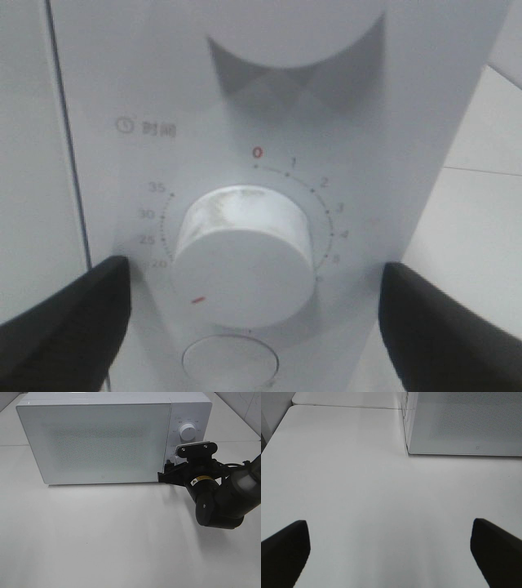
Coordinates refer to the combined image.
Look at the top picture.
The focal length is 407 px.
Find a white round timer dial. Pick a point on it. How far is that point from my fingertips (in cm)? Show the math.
Where the fingertips would meet: at (261, 287), depth ≈ 12.0 cm
White round timer dial: at (243, 262), depth ≈ 9.8 cm
Forward = object depth − fingertip depth = 9.8 − 12.0 = -2.2 cm
Right of the fingertips ≈ -0.5 cm
Down from the fingertips ≈ -1.2 cm
Distance = √(forward² + right² + down²) = √((-2.2)² + (-0.5)² + (-1.2)²) = 2.6 cm
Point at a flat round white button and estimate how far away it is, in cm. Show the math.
Pixel: (229, 359)
Edge pixels: (183, 363), (278, 363)
Size in the image = 278 − 183 = 95 px
True size ≈ 3.4 cm
Depth = focal length × true size ÷ size in the image = 407 × 3.4 ÷ 95 = 14.6 cm
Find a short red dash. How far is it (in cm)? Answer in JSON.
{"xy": [196, 300], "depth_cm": 10.5}
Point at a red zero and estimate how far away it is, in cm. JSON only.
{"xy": [257, 152], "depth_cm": 9.9}
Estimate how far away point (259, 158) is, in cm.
10.0
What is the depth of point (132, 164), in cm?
10.1
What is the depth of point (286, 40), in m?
0.071
